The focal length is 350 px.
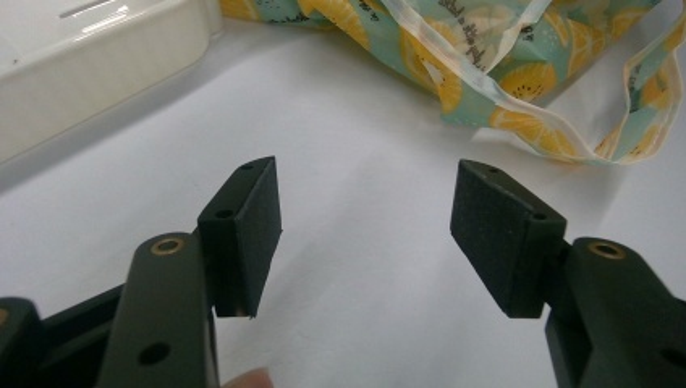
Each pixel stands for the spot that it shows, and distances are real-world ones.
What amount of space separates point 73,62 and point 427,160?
15.7cm

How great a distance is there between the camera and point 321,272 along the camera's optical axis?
14.5 cm

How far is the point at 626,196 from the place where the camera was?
0.18 metres

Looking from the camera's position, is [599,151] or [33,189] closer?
[33,189]

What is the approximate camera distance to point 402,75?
0.20m

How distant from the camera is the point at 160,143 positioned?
0.534 ft

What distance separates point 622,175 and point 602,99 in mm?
54

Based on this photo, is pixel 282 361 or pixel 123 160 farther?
pixel 123 160

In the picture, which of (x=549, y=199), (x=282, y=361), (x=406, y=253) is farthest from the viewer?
(x=549, y=199)

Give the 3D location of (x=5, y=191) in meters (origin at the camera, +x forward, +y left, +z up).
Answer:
(0.144, 0.140, 0.001)

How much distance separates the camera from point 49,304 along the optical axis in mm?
128

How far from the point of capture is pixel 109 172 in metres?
0.15

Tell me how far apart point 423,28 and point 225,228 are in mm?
126

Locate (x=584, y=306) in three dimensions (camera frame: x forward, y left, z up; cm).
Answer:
(6.1, -4.3, -2.0)

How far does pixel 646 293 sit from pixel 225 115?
169 millimetres

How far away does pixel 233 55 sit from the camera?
0.19 m

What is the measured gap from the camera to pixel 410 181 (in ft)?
0.56

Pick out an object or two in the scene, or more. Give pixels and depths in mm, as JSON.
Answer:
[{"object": "white tray", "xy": [73, 73], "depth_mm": 138}, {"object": "lemon-print bag", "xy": [518, 73], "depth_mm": 181}]
